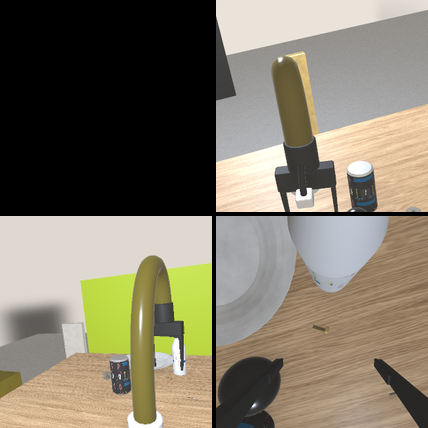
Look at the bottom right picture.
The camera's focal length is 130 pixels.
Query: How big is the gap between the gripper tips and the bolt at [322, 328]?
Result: 54 mm
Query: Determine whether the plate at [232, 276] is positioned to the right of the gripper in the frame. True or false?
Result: false
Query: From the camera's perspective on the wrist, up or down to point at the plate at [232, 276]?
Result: up
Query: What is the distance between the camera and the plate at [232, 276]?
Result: 169 mm
